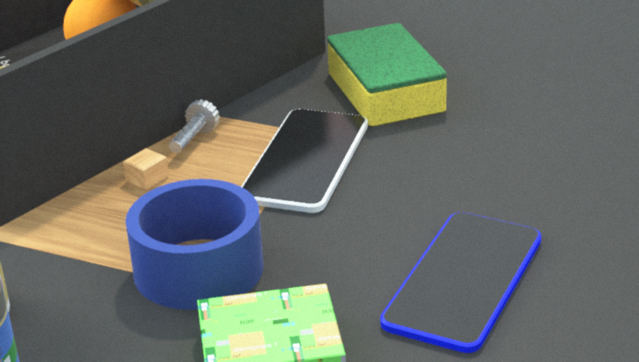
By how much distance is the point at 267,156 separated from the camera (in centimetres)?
101.8

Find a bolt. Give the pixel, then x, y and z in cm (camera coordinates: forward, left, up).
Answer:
(197, 123), at (104.8, 10.3, 4.9)

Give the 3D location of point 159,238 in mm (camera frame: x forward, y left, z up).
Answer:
(917, 118, -42)

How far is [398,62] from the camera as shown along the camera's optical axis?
1085 millimetres

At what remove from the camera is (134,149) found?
1043 millimetres

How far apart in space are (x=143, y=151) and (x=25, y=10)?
0.971 feet

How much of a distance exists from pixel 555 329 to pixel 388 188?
208 mm

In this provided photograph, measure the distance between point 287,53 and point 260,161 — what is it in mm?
175

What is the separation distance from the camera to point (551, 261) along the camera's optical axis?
0.894 meters

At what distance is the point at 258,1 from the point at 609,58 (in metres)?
0.333

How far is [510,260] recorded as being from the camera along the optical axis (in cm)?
88.3

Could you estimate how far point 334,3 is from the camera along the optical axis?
4.231 ft

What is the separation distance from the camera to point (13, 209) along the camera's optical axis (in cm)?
96.4

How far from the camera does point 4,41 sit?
1.215 meters

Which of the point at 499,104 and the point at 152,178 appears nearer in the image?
the point at 152,178

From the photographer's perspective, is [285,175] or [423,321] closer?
[423,321]

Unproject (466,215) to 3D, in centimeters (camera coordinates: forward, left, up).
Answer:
(93.4, -11.0, -2.6)

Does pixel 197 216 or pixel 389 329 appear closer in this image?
pixel 389 329
